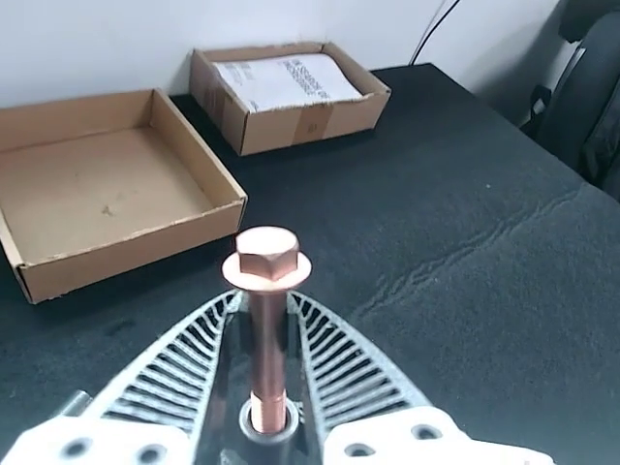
In the real scene, the spot at pixel [537, 343] and the spot at pixel [591, 275] are separated by 13 centimeters, point to point.
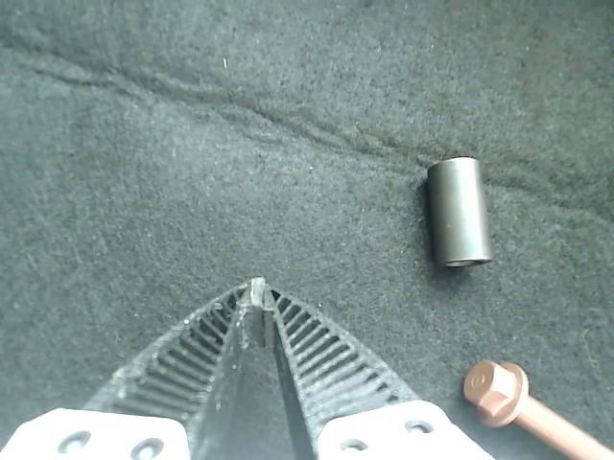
In the real scene, the spot at pixel [349, 287] and the spot at pixel [24, 133] are separated by 11 centimeters, point to point.
